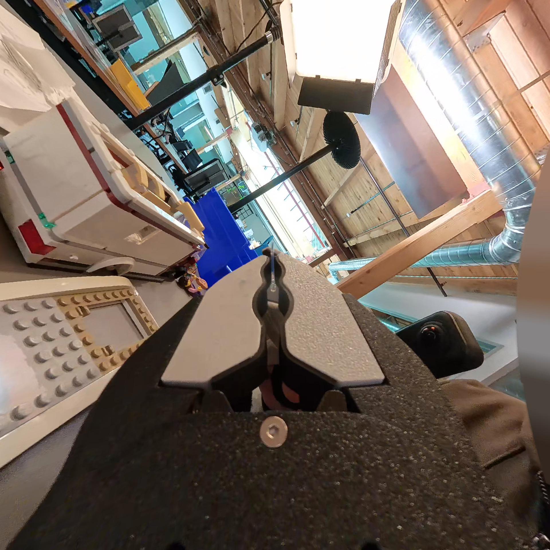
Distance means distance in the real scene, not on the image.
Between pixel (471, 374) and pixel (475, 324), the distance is 0.735 m.
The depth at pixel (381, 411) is 0.057 m.
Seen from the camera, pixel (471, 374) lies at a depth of 2.129 m.
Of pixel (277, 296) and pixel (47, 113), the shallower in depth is pixel (47, 113).
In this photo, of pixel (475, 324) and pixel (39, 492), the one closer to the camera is pixel (39, 492).
